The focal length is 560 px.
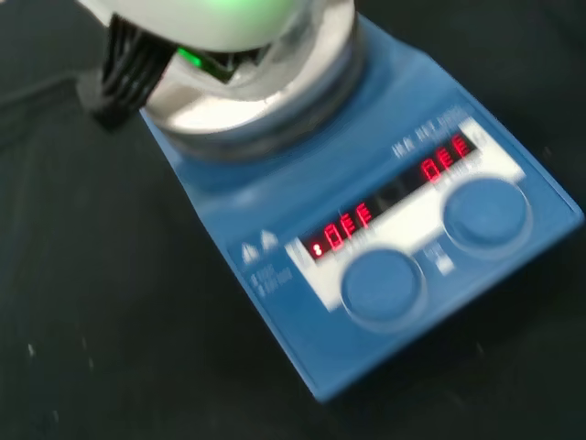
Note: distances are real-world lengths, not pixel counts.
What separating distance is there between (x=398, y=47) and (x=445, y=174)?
0.092 m

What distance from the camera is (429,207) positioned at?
28.0cm

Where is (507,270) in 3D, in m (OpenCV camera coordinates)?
(0.099, 0.023, 0.263)

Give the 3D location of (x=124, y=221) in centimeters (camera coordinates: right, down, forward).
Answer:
(-12.7, 0.0, 41.6)

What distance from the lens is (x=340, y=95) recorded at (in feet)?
1.045

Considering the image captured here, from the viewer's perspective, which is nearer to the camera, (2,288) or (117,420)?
(117,420)

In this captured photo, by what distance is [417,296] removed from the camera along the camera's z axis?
26.6 cm

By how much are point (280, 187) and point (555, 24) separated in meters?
0.220

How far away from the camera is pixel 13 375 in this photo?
0.371 metres

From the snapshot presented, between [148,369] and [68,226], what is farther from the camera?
[68,226]

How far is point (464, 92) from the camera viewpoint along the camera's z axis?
0.302m

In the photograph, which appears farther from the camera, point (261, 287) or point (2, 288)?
point (2, 288)

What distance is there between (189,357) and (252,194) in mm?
103

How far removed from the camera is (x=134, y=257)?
393 mm

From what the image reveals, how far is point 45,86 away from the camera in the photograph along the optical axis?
567 mm

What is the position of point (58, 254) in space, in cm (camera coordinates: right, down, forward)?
(-17.7, 2.5, 42.2)

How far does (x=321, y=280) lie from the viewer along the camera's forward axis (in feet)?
0.920

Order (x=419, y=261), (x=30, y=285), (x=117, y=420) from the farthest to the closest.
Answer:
(x=30, y=285)
(x=117, y=420)
(x=419, y=261)

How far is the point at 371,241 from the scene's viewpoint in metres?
0.281

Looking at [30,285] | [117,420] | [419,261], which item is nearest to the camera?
[419,261]

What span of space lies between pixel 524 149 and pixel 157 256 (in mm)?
240

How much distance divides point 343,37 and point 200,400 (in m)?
0.216

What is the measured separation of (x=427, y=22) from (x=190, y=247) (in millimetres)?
240
